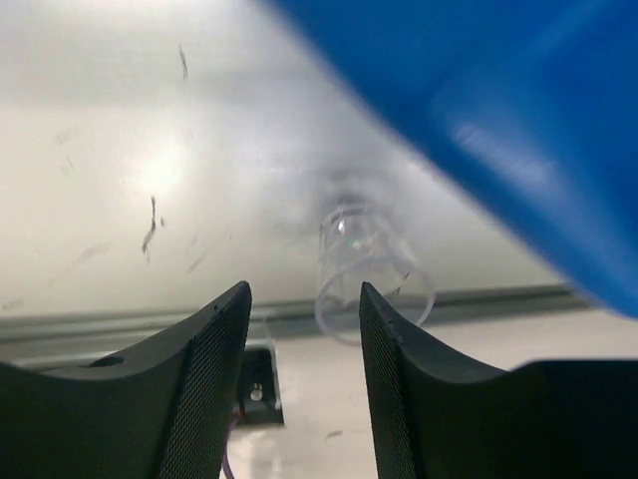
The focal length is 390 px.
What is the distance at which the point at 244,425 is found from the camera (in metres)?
0.37

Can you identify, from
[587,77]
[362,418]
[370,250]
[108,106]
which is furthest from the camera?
[362,418]

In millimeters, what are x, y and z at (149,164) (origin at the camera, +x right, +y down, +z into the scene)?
(-98, -45, 224)

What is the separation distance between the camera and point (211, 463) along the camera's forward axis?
0.10 metres

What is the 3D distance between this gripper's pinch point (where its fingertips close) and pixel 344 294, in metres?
0.14

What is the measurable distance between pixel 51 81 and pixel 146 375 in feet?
0.65

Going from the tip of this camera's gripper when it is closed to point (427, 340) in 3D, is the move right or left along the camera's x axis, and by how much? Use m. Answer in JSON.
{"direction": "right", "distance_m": 0.031}

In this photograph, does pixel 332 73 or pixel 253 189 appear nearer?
pixel 332 73

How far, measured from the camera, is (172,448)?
0.235 feet

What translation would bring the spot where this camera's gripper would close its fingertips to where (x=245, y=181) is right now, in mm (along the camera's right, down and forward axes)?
(-38, -54, 87)

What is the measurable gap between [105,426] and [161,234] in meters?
0.21

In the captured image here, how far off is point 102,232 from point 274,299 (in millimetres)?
125

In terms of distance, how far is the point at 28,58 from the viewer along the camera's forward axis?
18.8cm

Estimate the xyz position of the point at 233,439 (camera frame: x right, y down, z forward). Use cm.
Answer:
(-8.5, 19.7, 39.0)

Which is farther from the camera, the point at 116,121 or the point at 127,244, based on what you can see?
the point at 127,244

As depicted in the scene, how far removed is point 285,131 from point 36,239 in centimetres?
17.2

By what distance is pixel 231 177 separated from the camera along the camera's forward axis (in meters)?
0.23

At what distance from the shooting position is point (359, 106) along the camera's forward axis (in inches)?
8.60

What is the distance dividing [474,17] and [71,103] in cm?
20.9

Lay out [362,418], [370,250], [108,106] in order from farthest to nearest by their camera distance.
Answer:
[362,418]
[370,250]
[108,106]

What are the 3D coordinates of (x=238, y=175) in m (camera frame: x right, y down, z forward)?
(-0.048, -0.041, 0.234)

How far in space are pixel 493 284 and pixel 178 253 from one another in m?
0.24

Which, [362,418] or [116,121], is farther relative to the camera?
[362,418]

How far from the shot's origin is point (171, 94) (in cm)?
20.4

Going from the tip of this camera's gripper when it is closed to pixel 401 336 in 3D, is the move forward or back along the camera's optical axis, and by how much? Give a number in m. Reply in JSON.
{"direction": "back", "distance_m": 0.059}

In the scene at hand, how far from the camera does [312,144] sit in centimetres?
22.8

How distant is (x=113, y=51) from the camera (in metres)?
0.19
